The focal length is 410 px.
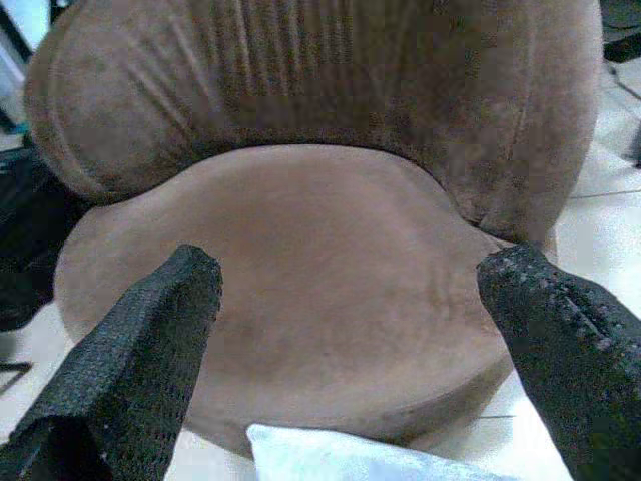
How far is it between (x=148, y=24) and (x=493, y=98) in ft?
1.91

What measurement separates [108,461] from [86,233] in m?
0.74

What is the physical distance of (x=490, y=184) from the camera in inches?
19.93

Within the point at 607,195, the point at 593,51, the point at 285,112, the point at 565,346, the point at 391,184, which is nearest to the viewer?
the point at 565,346

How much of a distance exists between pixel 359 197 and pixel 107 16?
20.43 inches

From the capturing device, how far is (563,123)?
43.0cm

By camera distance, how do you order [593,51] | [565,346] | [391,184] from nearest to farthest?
1. [565,346]
2. [593,51]
3. [391,184]

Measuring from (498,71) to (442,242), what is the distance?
21.9 cm

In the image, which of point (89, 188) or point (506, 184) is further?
point (89, 188)

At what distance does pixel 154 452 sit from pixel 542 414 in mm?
76

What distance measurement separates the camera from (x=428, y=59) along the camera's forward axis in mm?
575

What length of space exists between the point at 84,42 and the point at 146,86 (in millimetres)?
109

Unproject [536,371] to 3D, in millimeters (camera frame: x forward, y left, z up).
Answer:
(83, -44, -27)

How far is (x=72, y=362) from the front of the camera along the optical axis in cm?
6.5

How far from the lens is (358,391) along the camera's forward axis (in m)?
0.45

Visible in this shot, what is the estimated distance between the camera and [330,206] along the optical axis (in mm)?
614

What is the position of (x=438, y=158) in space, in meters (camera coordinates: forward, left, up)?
(0.611, -0.179, 0.117)

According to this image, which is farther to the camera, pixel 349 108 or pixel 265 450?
pixel 349 108

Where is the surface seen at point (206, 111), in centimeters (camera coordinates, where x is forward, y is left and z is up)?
(77.3, 21.4, 23.8)

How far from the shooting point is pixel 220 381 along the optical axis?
0.47 m

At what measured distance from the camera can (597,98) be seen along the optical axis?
1.421ft

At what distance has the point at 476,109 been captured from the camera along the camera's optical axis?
49.2 centimetres
